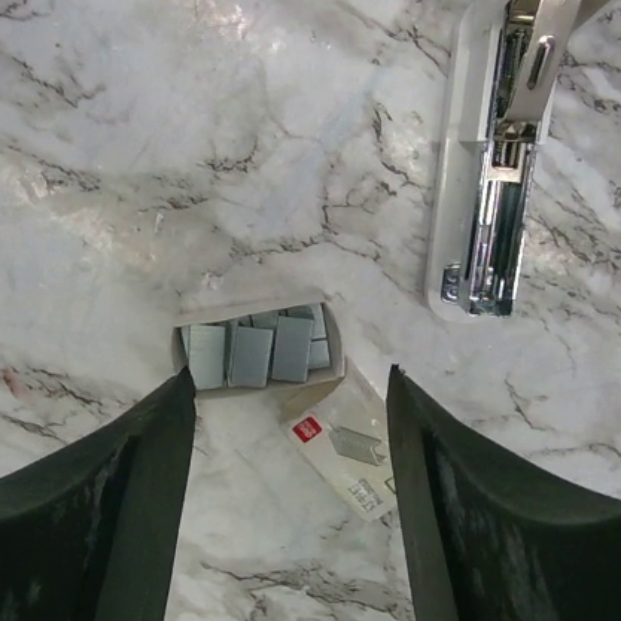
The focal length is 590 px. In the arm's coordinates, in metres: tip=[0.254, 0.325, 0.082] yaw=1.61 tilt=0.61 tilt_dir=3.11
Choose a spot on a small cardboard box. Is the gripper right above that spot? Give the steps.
Small cardboard box: at (325, 379)
Where the gripper would land: (286, 325)
Offset right in the image ~ 0.013 m
Offset up in the image ~ -0.020 m
Image right, in the arm's axes = (cos(yaw), sin(yaw)) = (cos(1.61), sin(1.61)) = (-0.039, 0.999)
Image up, in the arm's axes = (-sin(yaw), cos(yaw)) = (-0.999, -0.039)
Move = offset right * image right + offset up * image up = 0.013 * (-0.039, 0.999) + (-0.020) * (-0.999, -0.039) = (0.019, 0.014) m
New position = tip + move = (0.254, 0.325) + (0.019, 0.014) = (0.273, 0.339) m
Length of the move = sqrt(0.019**2 + 0.014**2) = 0.024 m
Lined up (within 0.02 m)? 0.024 >= 0.02, so no
